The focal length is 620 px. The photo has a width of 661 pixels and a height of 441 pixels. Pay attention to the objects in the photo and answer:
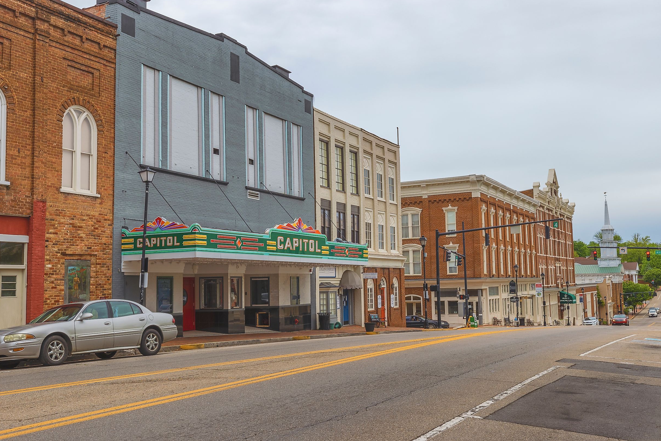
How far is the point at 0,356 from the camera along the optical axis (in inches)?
529

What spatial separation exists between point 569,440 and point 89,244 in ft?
57.9

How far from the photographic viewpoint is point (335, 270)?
3503 centimetres

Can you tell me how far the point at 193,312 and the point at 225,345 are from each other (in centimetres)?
553

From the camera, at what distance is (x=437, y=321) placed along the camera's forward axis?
137 ft

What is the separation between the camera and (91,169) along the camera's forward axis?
70.8 ft

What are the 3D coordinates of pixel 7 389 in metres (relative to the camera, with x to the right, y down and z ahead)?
(-5.34, 2.79, 10.30)

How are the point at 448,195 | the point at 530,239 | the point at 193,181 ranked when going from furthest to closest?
1. the point at 530,239
2. the point at 448,195
3. the point at 193,181

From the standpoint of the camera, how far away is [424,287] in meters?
41.1

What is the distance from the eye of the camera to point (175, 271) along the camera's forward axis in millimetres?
24256

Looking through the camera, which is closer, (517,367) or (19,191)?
(517,367)

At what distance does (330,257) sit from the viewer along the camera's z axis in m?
28.8

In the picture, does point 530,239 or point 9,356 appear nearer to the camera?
point 9,356

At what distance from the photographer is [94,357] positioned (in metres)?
16.8

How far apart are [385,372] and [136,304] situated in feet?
25.0

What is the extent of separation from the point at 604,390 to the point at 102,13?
21.0 meters

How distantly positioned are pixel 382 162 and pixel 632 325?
5256 centimetres

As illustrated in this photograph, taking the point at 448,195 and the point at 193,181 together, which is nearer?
the point at 193,181

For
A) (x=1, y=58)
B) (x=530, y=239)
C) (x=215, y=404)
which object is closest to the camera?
(x=215, y=404)

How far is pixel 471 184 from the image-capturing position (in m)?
55.5

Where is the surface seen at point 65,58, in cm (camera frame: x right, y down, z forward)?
(-882, -540, 2086)

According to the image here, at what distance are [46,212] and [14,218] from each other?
0.96m

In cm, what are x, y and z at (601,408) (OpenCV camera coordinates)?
(414, 288, 939)
